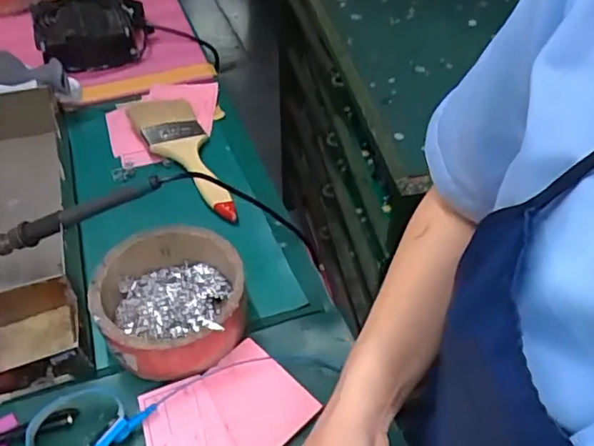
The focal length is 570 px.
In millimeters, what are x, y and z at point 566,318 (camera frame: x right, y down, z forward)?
(95, 34, 200)

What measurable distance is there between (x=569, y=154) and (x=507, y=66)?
93mm

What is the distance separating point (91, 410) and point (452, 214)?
311 mm

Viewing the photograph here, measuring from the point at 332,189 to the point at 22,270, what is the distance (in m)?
0.619

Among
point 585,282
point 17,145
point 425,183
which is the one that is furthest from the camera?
point 425,183

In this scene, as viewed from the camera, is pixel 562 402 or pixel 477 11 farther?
pixel 477 11

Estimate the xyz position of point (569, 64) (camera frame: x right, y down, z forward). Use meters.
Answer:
(0.107, -0.062, 0.222)

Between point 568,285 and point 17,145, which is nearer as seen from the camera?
point 568,285

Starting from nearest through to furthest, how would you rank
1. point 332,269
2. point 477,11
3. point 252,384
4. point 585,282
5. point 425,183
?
point 585,282 < point 252,384 < point 425,183 < point 477,11 < point 332,269

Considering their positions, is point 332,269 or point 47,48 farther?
point 332,269

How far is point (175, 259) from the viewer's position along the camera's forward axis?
1.716ft

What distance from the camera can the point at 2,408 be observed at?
0.438m

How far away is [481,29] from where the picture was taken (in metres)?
0.964

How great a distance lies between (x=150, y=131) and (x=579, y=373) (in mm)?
515

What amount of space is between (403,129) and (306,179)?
613 mm

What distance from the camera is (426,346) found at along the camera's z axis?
357 millimetres

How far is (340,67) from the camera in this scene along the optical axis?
0.888 meters

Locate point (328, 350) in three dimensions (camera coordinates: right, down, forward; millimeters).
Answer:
(27, 107, 476)

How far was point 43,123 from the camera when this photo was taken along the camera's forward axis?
2.064 feet

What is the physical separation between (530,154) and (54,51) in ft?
2.108

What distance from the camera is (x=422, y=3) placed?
39.45 inches

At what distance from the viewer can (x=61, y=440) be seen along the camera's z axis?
426mm

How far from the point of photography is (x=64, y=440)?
426mm
